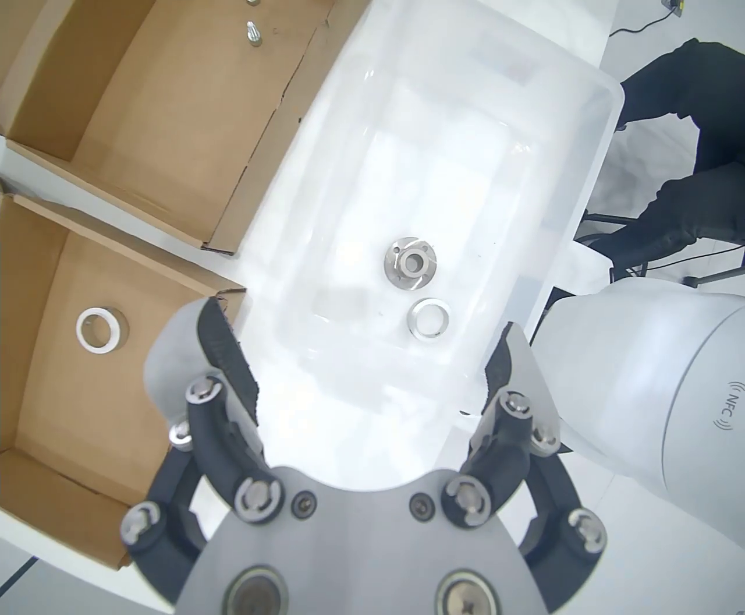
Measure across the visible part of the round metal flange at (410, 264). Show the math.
True size: about 5.6 cm
Endpoints: (410, 237), (410, 290)
Apparent size = 290 - 237 = 53 px
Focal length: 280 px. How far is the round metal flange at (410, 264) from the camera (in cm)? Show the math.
Depth = focal length * true size / apparent size = 280 * 5.6 / 53 = 29.6 cm
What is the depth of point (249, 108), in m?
0.275
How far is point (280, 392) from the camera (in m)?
0.313
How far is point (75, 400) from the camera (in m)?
0.298
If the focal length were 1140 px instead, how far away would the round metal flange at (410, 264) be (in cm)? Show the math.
Depth = focal length * true size / apparent size = 1140 * 5.6 / 53 = 120.5 cm
